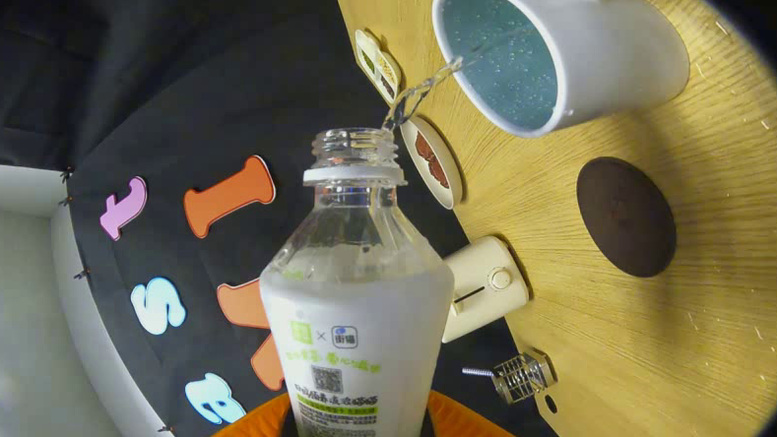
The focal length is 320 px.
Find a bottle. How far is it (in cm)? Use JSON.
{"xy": [356, 284], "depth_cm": 7.9}
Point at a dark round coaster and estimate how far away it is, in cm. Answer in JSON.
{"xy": [623, 206], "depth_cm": 17.3}
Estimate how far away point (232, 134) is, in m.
0.80
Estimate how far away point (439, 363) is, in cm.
76.1
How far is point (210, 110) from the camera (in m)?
0.80
